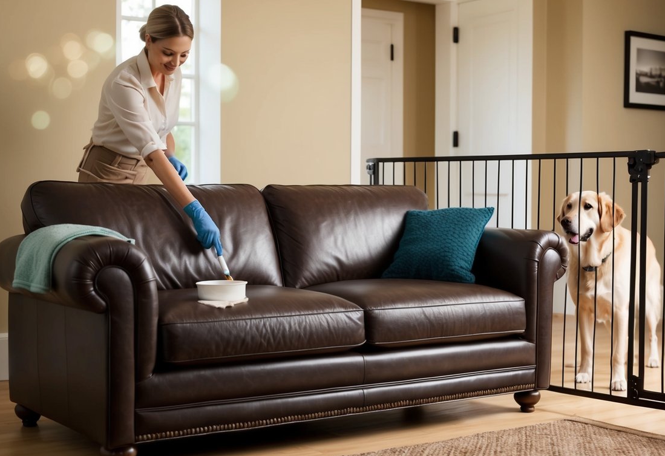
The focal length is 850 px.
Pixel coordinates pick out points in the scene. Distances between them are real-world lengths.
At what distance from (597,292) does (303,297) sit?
1.70 meters

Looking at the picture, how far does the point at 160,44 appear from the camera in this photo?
10.3 feet

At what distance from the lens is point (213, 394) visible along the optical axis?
8.18 feet

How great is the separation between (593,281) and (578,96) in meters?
2.37

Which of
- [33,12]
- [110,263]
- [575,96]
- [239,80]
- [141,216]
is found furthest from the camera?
[575,96]

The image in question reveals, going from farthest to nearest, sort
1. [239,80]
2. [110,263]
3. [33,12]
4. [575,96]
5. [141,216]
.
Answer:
[575,96]
[239,80]
[33,12]
[141,216]
[110,263]

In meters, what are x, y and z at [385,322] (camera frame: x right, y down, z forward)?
(0.17, 0.31, 2.80)

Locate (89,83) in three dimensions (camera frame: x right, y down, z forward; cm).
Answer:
(-117, -70, 409)

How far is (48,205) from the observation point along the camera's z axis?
282 centimetres

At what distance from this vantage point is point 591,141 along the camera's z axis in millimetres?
5871

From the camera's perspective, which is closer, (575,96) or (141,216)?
(141,216)

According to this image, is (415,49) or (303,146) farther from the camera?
(415,49)

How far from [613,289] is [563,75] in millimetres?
2737

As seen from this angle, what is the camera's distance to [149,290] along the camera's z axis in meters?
2.38

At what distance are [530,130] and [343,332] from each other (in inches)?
142

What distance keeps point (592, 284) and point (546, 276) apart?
0.77m

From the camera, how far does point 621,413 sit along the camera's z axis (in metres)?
3.21

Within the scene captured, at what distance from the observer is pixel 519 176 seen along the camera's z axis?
5961mm

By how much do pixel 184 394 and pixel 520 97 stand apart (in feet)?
13.7

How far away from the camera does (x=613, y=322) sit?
3872mm

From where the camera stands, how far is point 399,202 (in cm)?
366

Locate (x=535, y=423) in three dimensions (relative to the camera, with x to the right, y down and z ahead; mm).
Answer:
(730, 701, 3040)
